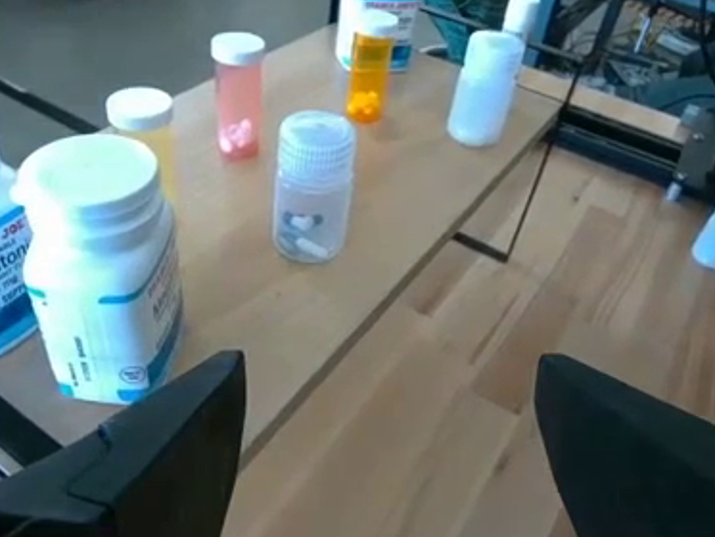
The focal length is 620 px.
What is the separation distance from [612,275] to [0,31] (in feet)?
9.877

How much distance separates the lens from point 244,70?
1.036 ft

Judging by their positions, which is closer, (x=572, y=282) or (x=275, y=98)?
(x=275, y=98)

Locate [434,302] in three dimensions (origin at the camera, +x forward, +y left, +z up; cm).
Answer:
(49.4, -6.1, -2.7)

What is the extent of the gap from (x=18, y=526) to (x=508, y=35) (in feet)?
1.241

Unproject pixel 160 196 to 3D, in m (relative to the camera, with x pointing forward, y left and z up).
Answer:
(0.194, 0.062, 0.023)

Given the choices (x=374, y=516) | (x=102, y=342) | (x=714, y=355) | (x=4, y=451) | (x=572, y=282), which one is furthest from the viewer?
(x=572, y=282)

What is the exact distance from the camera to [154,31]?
113.88 inches

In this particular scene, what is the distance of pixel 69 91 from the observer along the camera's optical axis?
2393mm

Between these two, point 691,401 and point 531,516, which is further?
point 691,401

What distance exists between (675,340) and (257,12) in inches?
124.52

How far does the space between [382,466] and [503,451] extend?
80 mm

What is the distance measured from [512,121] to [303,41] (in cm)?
18.1

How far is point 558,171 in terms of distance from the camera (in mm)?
668

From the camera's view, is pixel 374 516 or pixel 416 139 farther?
pixel 416 139

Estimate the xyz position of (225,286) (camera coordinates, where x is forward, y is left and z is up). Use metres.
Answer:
(0.269, 0.057, -0.008)

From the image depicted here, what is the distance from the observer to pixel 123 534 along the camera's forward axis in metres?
0.058

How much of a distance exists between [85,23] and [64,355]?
10.316ft

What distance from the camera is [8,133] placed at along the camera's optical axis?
2.124 m

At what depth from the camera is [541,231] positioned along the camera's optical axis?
1.907 feet

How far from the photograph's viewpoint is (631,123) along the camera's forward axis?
75.8cm

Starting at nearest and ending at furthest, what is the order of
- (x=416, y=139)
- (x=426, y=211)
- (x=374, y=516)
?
(x=426, y=211) → (x=374, y=516) → (x=416, y=139)

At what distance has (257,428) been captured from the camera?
8.54 inches
